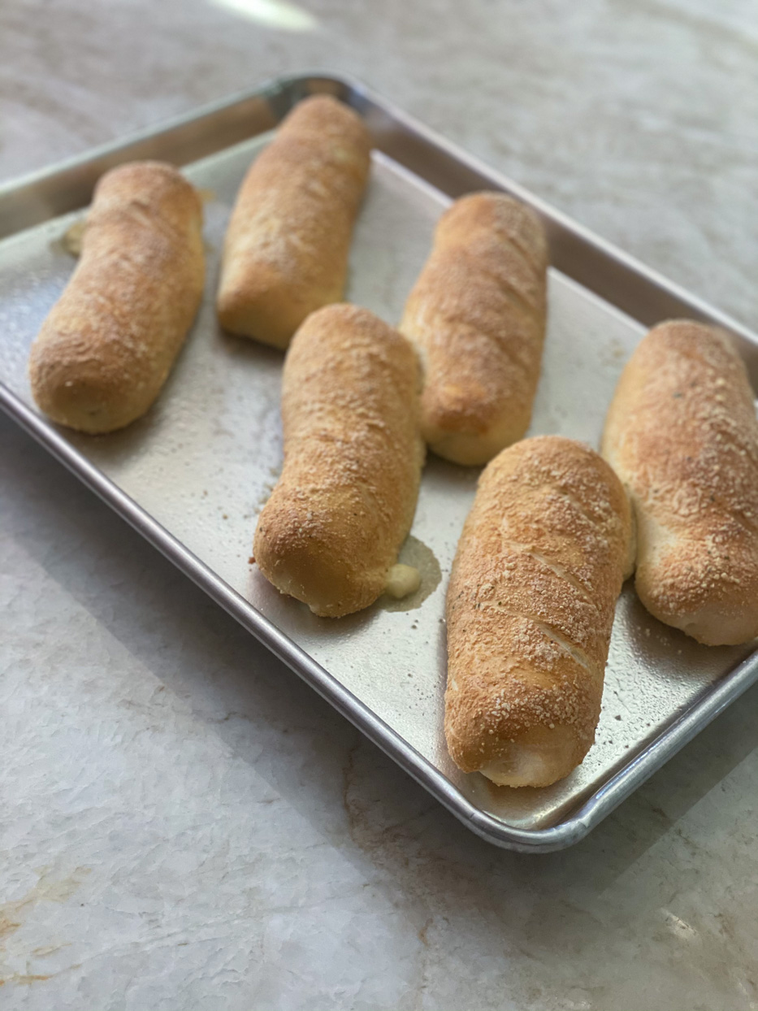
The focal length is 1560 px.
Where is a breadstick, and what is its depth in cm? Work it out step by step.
Pixel: (533, 612)
Edge pixels: (508, 784), (560, 439)
Apparent size = √((560 - 508)² + (784 - 439)²) = 349 px
Real size ≈ 11.8 cm
Distance from the camera = focal length · real size / apparent size = 1560 · 11.8 / 349 = 52.7 cm
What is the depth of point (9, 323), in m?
0.65
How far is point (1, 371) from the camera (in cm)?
62.9
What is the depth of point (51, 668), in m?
0.55
